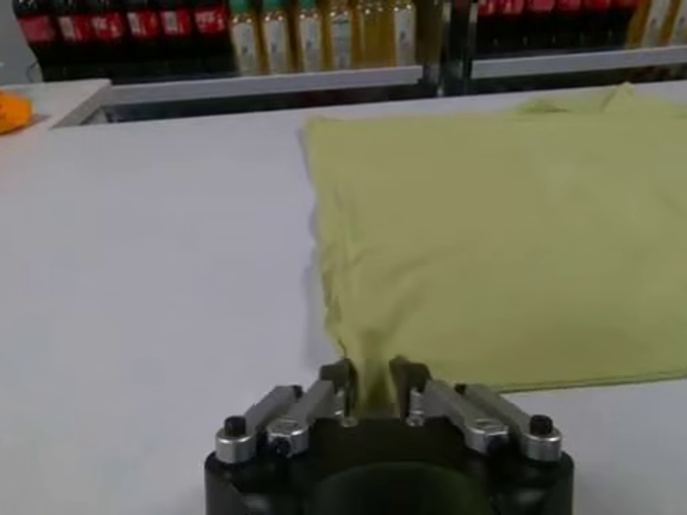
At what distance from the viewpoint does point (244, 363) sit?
245mm

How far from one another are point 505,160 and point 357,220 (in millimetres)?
170

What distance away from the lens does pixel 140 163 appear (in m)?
0.48

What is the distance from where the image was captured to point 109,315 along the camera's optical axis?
28.2cm

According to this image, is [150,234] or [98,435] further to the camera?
[150,234]

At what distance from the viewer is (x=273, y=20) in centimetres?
100.7

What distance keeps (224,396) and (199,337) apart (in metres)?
0.05

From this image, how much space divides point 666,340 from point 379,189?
22.7 cm

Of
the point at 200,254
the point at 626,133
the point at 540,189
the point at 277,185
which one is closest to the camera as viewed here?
the point at 200,254

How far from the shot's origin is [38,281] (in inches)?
12.33

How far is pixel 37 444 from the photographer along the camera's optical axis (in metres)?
0.21

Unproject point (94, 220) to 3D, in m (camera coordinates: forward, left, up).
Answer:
(0.382, 0.207, 0.031)

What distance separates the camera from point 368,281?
285mm

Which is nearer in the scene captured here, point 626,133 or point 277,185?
point 277,185

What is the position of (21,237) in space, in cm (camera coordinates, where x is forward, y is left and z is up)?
(36.4, 25.6, 1.6)

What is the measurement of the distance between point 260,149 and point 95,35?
730 millimetres

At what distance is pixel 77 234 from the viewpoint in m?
0.36

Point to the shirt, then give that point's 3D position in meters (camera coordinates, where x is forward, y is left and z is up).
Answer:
(554, 238), at (0.320, -0.147, 0.013)
